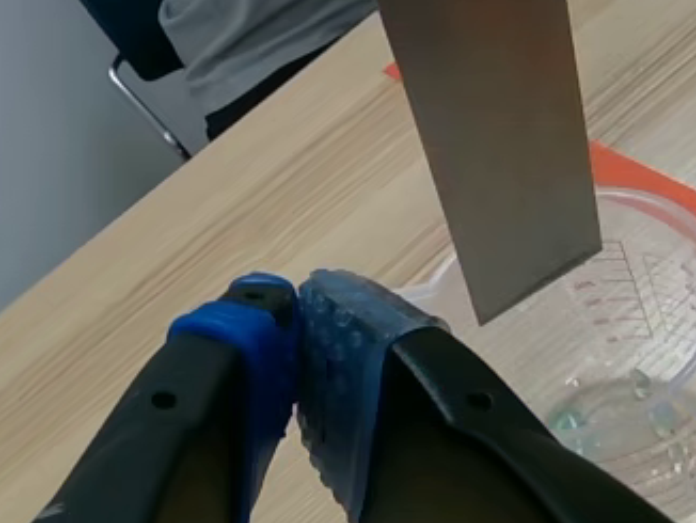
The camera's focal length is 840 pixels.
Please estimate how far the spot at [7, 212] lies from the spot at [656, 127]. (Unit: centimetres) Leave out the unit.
69.3
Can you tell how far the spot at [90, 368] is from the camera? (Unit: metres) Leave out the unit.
0.466
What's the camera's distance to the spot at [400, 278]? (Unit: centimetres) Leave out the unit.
41.7
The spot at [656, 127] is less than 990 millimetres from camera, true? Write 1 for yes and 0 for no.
1
